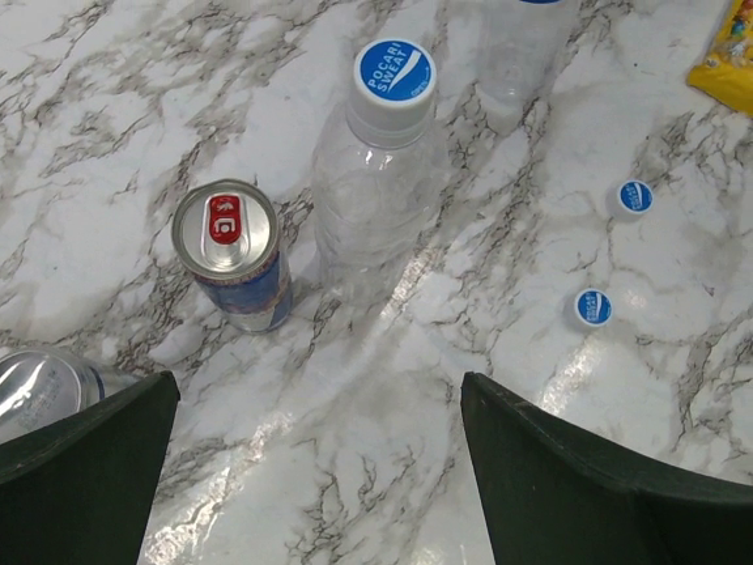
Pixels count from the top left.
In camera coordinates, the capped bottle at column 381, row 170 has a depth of 0.199 m.
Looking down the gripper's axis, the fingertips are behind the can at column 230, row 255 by 0.096 m.
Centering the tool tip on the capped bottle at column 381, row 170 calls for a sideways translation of 0.023 m to the right.
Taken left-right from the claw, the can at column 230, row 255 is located 0.044 m to the left.
